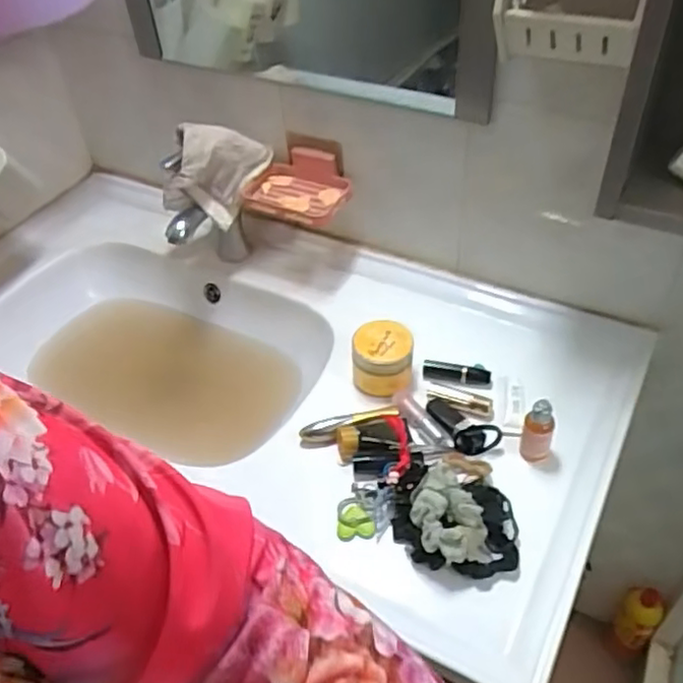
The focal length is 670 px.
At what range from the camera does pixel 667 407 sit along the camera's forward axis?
2.680 ft

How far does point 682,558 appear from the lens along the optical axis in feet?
3.499

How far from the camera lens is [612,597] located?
117.4 centimetres

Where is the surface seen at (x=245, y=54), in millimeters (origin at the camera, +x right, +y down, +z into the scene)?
(-163, -487, 1129)

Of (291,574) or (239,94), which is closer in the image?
(291,574)

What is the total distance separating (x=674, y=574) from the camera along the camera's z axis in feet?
3.586

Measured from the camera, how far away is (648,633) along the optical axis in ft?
3.670

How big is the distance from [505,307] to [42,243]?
0.686 metres

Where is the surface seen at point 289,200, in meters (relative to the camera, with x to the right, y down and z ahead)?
(-0.067, -0.181, 0.857)

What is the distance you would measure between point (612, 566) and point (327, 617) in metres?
1.026

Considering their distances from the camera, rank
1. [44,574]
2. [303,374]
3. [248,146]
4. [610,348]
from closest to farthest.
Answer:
[44,574], [610,348], [248,146], [303,374]

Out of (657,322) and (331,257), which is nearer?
(657,322)

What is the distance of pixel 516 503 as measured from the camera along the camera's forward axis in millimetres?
669

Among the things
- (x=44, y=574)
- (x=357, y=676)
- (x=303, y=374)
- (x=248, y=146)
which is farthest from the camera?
(x=303, y=374)

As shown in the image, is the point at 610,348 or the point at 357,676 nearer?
the point at 357,676

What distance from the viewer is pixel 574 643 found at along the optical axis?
48.74 inches

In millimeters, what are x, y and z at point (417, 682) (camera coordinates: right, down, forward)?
(28, 128, 250)

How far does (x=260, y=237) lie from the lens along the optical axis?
0.990 m

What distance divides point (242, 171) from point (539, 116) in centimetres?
36.1

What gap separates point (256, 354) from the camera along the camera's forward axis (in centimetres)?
96.0

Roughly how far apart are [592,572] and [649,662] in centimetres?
16.0

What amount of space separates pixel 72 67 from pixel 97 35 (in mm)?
89

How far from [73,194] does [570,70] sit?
0.764 metres
